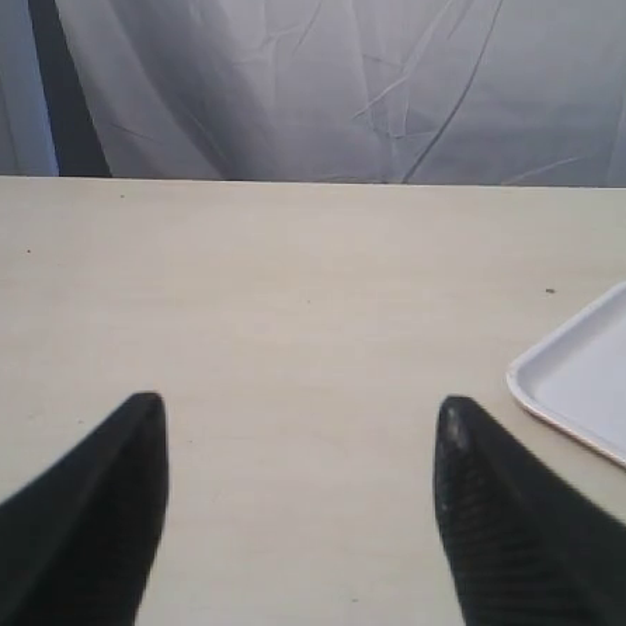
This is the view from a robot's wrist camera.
**How far does the arm still need to advance before the fingertips are even with the tray seen at <615, 379>?**
~26.8 cm

**For alignment with the tray seen at <615, 379>, what lateral step should the arm take?**
19.1 cm to the right

